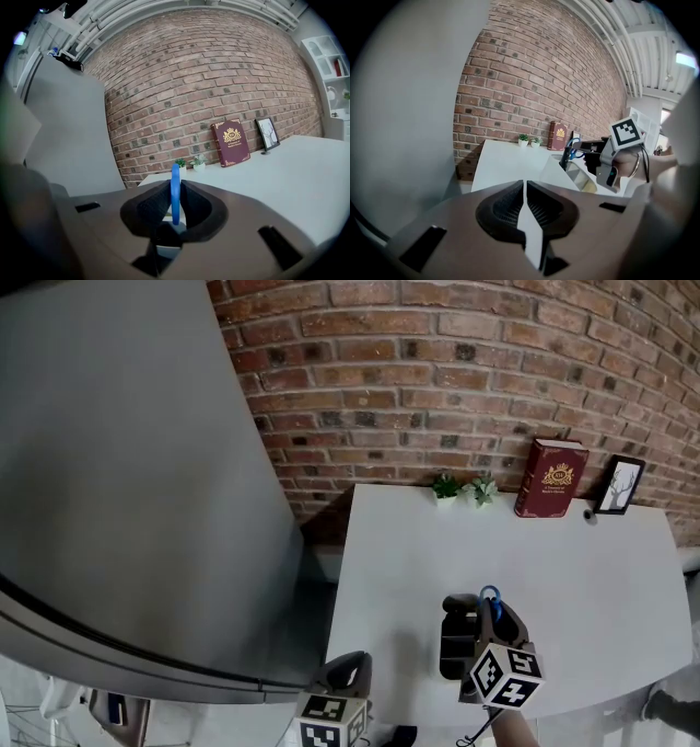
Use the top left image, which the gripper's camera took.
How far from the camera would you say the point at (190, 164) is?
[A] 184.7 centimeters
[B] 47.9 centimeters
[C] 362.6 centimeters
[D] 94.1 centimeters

B

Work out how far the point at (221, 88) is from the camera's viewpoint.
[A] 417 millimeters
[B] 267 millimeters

A

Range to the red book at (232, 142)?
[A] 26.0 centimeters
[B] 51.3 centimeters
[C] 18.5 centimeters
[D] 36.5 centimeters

D

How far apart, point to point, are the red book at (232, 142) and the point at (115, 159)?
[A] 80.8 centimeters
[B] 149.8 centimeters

A

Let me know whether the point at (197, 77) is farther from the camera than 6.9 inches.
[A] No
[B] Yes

B

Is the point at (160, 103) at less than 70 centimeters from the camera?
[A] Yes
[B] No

A

